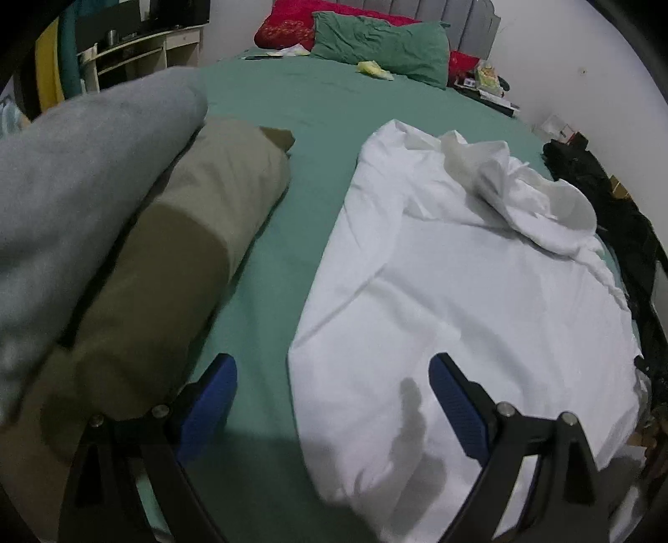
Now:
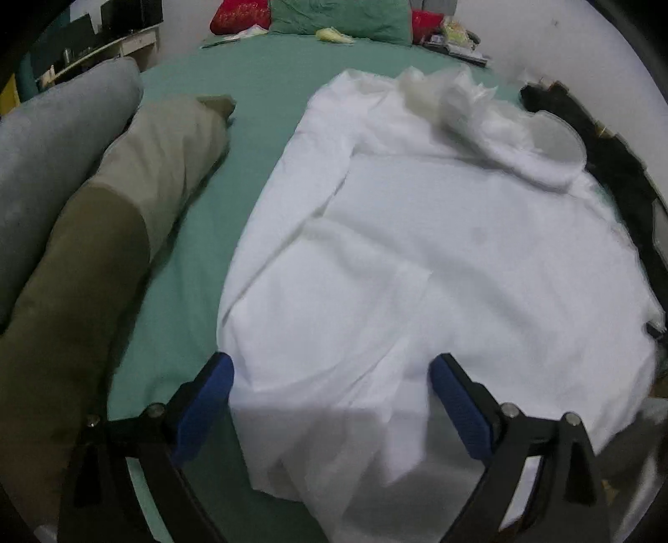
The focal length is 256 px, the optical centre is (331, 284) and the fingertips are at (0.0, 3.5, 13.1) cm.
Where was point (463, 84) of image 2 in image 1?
[500, 160]
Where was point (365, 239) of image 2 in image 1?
[412, 300]
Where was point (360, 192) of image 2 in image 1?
[409, 255]
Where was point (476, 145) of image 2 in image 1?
[502, 216]
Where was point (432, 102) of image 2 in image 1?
[469, 170]
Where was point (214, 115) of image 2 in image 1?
[281, 152]
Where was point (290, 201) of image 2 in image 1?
[354, 258]
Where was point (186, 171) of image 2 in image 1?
[262, 209]
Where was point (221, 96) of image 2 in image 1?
[282, 130]
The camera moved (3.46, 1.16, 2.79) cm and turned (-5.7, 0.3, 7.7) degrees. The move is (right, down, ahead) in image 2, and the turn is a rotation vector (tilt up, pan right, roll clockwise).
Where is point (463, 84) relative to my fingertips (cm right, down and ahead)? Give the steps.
Same point in image 1: (500, 160)
Lens distortion: too large to triangulate
Estimated depth ≈ 16.0 cm
Right of the camera ≈ 12.4 cm
Down from the camera ≈ -18.8 cm
From the fingertips = (right, down, depth) - fingertips = (12.4, -18.8, 16.0) - (0.0, 3.5, 13.1) = (12.4, -22.3, 2.9) cm
Between the fingers? no
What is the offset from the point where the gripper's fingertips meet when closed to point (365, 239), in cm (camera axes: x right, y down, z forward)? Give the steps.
Same point in image 1: (412, 300)
Lens distortion: too large to triangulate
Estimated depth ≈ 13.6 cm
Right of the camera = (x - centre x) × depth / focal length = (365 - 331) × 13.6 / 256 = 1.8 cm
Down from the camera = (y - centre y) × depth / focal length = (239 - 284) × 13.6 / 256 = -2.4 cm
From the fingertips = (right, down, depth) - fingertips = (1.8, -2.4, 13.6) - (0.0, 3.5, 13.1) = (1.8, -5.9, 0.5) cm
Between the fingers? no
